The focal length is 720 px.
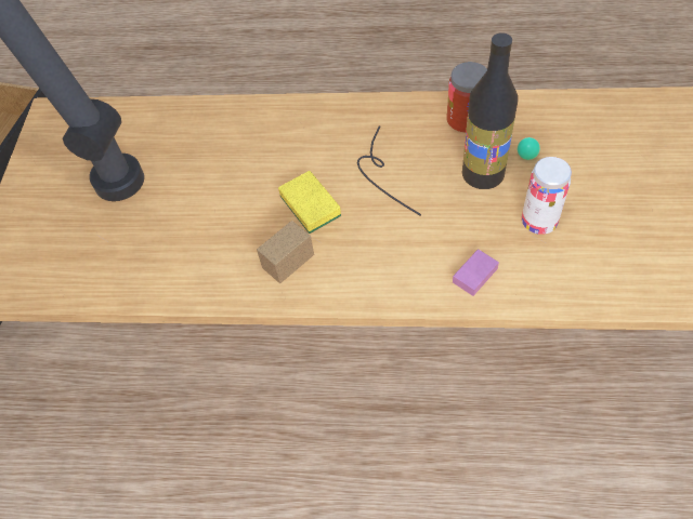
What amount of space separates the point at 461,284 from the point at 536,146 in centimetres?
30.9

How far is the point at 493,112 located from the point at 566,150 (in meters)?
0.260

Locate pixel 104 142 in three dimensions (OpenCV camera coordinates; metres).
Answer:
(-0.406, -0.197, 1.208)

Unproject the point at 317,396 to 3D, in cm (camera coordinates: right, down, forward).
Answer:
(-7.0, 33.5, 176.4)

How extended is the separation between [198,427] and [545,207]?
101.9 centimetres

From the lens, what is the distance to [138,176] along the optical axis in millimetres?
1316

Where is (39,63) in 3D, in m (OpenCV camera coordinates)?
(-0.463, -0.296, 1.084)

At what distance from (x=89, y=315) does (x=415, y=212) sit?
1.901 feet

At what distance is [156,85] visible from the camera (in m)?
2.404

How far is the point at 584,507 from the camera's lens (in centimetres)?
158.1

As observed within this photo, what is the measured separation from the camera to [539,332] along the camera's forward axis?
5.960 feet

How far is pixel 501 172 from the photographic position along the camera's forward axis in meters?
1.260

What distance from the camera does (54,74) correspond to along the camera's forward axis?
1107 mm

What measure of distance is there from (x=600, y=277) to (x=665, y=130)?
0.355 meters

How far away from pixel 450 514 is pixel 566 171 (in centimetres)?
85.0

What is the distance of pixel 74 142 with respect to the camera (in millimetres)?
1205

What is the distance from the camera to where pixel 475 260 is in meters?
1.177

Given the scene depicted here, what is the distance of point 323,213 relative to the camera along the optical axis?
124.4 cm
